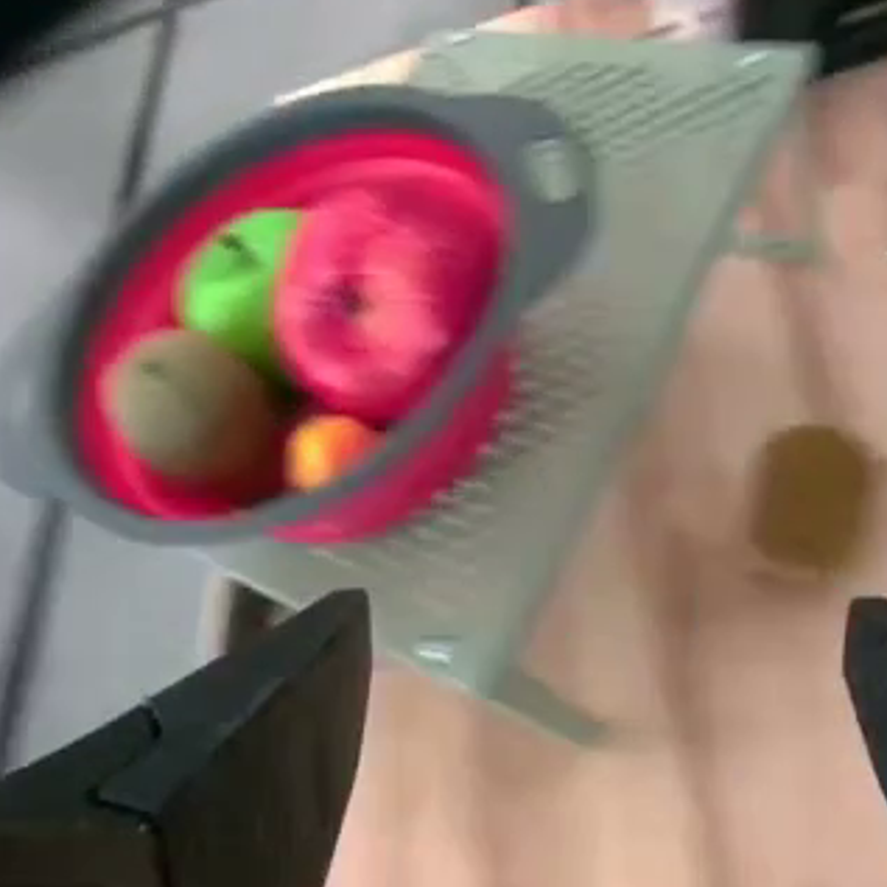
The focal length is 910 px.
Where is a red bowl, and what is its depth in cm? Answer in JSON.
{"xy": [362, 158], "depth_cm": 37.4}
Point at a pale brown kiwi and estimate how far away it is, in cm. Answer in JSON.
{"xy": [188, 398], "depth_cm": 30.4}
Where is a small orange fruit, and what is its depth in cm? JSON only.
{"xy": [331, 437], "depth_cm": 29.5}
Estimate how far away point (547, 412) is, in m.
0.356
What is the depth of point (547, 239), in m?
0.289
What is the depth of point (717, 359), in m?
0.502
